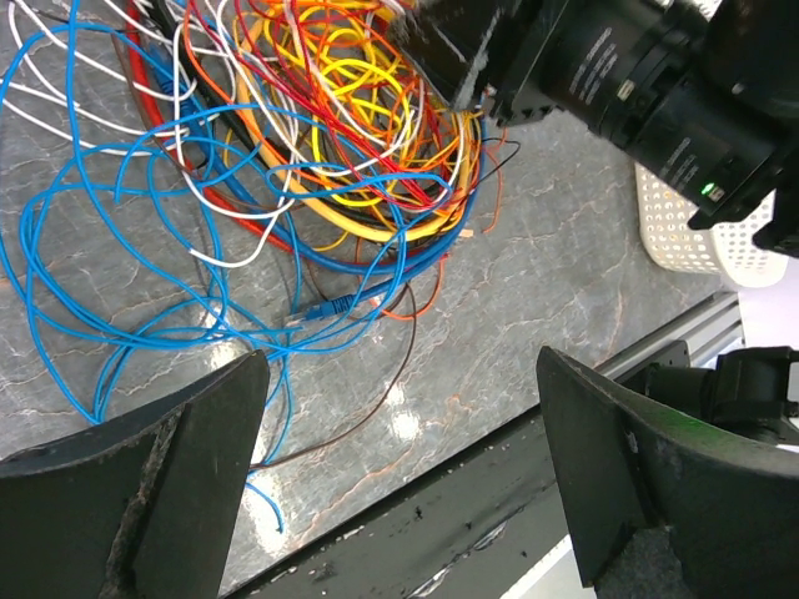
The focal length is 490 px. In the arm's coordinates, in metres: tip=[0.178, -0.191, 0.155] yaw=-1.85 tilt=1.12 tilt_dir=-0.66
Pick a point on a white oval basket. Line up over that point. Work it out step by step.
White oval basket: at (722, 250)
Spot straight below the gripper: (238, 359)
Error right in the picture ~ 0.430 m
Error up in the picture ~ 0.100 m
Picture right, in the arm's axes = (cos(yaw), sin(yaw)) = (cos(-1.85), sin(-1.85)) = (-0.276, -0.961)
Picture up, in the arm's axes = (-sin(yaw), cos(yaw)) = (0.961, -0.276)
Move = error right * picture right + error up * picture up = 0.430 * (-0.276, -0.961) + 0.100 * (0.961, -0.276) = (-0.023, -0.441) m
Goal = tip + move = (0.178, -0.191) + (-0.023, -0.441) = (0.155, -0.632) m
Distance to move = sqrt((-0.023)**2 + (-0.441)**2) = 0.442 m
Already lined up (within 0.02 m)? 0.442 >= 0.02, so no
